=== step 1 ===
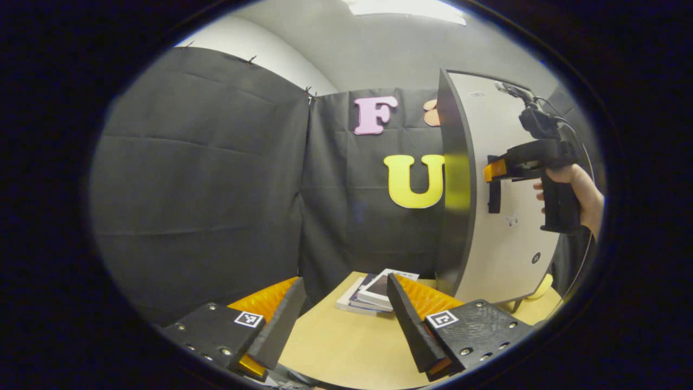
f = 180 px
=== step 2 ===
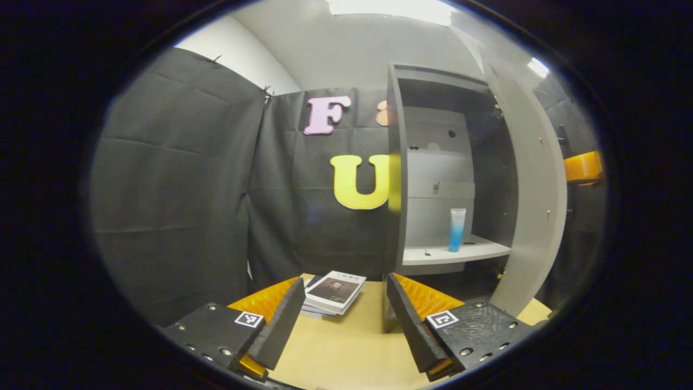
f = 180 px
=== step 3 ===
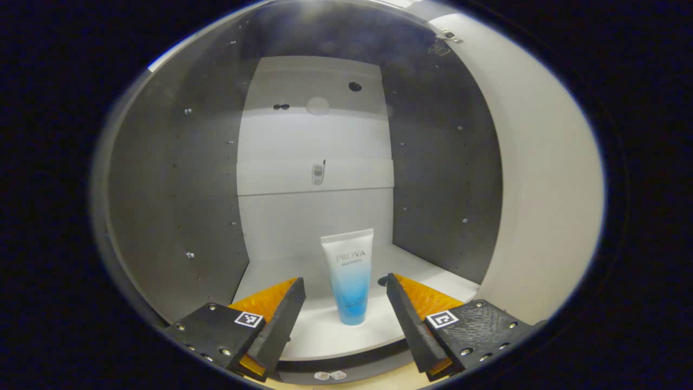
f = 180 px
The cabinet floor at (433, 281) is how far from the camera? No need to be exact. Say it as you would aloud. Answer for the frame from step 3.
twenty-three centimetres
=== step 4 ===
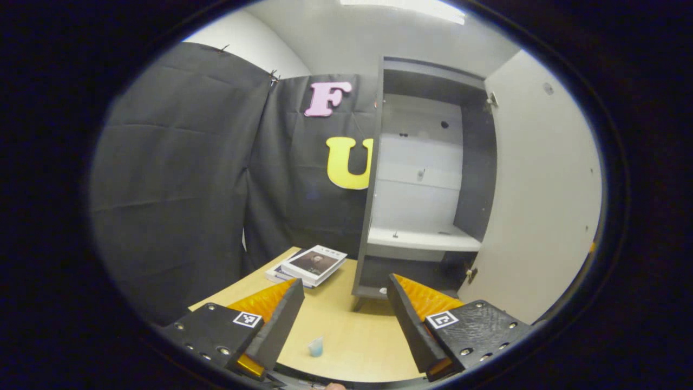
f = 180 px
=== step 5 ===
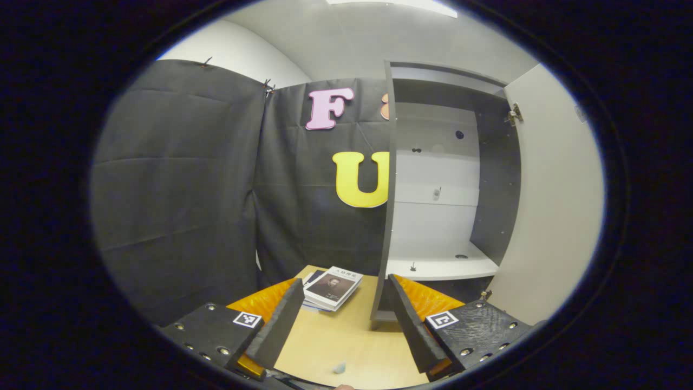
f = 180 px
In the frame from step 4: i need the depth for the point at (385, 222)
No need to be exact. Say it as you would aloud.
sixty-three centimetres
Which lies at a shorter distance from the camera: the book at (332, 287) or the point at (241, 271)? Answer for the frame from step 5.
the book at (332, 287)
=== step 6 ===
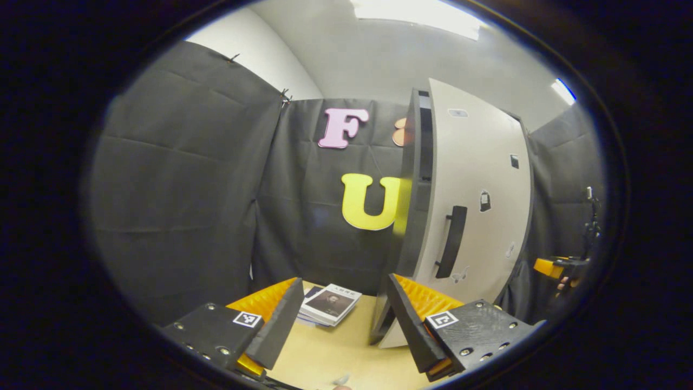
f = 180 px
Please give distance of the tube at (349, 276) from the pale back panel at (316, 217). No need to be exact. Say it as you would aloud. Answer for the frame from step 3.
twenty-four centimetres
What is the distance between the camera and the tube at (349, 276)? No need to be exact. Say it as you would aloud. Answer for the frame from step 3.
fourteen centimetres
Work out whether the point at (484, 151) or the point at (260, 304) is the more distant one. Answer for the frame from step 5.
the point at (484, 151)
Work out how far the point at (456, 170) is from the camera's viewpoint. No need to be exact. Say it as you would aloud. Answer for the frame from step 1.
forty-six centimetres
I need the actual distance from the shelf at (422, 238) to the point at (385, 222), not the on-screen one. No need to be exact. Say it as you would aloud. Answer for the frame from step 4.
nineteen centimetres
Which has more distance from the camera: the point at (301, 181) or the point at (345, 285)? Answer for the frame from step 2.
the point at (301, 181)
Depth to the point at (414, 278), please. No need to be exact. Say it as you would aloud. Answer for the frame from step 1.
sixty-three centimetres
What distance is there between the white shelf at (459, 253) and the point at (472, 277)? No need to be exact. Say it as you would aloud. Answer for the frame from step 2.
twenty-eight centimetres
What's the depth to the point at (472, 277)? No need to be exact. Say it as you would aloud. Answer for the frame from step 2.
forty-eight centimetres
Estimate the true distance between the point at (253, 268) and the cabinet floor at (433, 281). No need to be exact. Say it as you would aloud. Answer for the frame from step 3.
thirty-four centimetres
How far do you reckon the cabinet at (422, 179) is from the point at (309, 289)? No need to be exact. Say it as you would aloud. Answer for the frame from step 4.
seventy centimetres
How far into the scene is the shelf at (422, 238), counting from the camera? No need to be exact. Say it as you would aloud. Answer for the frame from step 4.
forty-six centimetres
